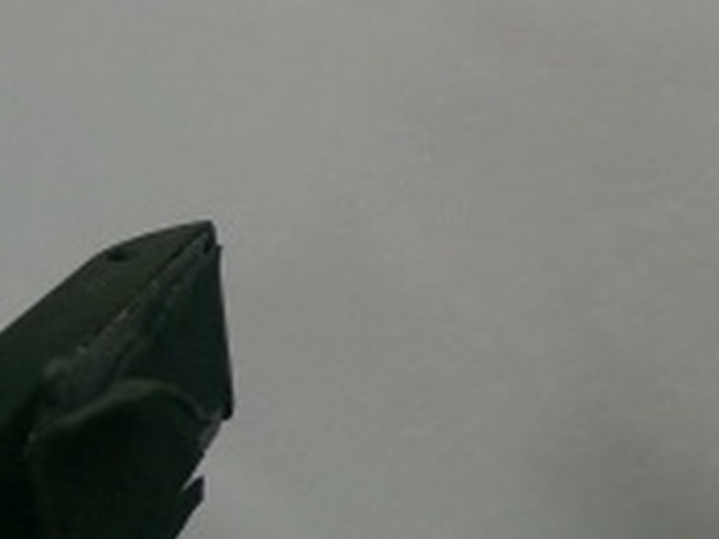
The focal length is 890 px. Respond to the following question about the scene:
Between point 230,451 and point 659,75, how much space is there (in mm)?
109

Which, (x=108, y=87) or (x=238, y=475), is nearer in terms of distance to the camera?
(x=238, y=475)

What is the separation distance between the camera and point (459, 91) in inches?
7.07

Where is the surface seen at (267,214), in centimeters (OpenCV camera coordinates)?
(-1.7, -1.1, 17.5)

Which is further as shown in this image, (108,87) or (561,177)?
(108,87)

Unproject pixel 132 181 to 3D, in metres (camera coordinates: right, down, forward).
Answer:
(-0.043, -0.017, 0.183)

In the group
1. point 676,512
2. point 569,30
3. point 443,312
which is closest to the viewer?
point 676,512

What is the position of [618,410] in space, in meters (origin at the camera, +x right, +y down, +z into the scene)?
(0.044, 0.024, 0.146)

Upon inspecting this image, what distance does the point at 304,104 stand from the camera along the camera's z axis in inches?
7.27

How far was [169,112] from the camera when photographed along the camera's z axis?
0.190 meters

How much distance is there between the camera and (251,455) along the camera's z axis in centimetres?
15.5

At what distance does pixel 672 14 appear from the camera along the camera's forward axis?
0.179m

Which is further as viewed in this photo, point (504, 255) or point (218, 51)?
point (218, 51)

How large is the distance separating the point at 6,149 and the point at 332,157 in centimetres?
6.7

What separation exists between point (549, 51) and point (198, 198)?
3.02 inches

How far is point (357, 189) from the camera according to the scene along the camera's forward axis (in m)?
0.174

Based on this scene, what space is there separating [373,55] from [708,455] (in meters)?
0.104

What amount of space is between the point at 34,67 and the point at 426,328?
105 millimetres

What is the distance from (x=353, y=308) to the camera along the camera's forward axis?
163 millimetres

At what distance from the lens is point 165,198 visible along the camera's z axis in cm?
18.0

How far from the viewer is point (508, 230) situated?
0.164 metres

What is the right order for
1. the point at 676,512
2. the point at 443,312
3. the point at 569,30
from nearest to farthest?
1. the point at 676,512
2. the point at 443,312
3. the point at 569,30

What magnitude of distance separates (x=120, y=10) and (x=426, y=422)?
117mm
